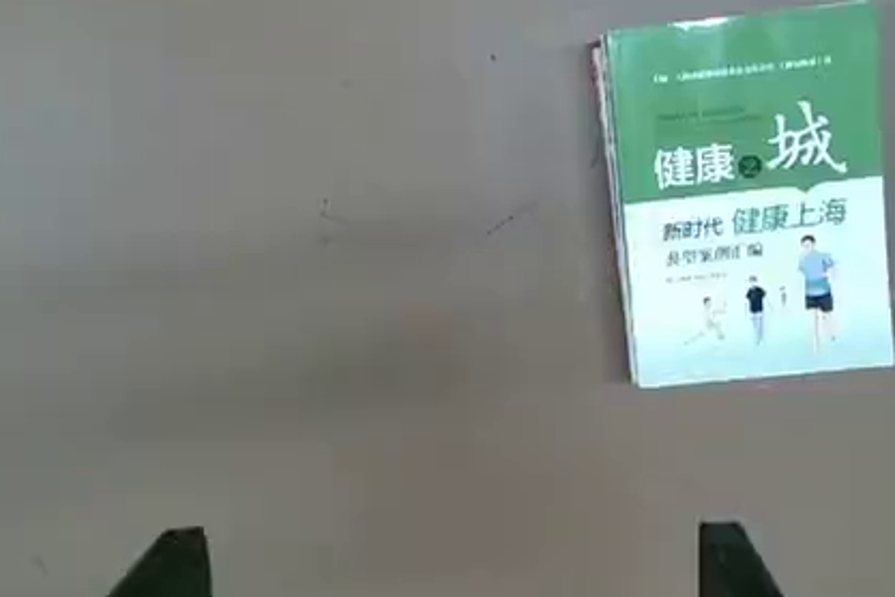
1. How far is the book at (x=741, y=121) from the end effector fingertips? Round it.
Roughly 0.43 m
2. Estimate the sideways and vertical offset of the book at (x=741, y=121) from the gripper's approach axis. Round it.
0.16 m to the right, 0.08 m up
